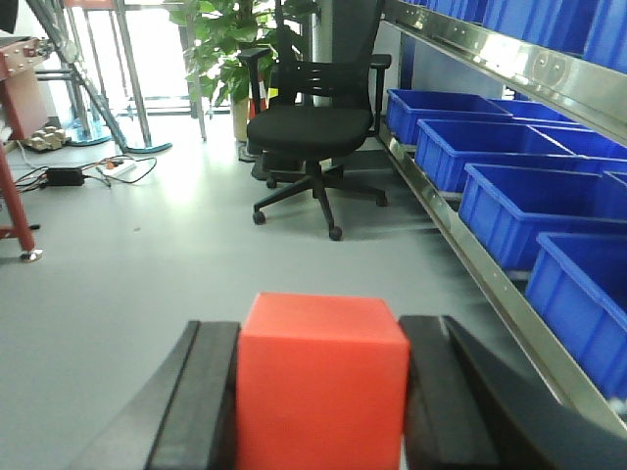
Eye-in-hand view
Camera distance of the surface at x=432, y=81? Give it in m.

Around 2.44 m.

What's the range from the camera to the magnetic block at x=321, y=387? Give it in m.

Around 0.09 m.

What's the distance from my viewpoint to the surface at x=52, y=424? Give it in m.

Around 1.25 m.

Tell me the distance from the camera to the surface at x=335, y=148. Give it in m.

Around 1.82 m.

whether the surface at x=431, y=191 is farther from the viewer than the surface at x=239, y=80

No.

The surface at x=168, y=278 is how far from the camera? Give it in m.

Around 1.79 m.

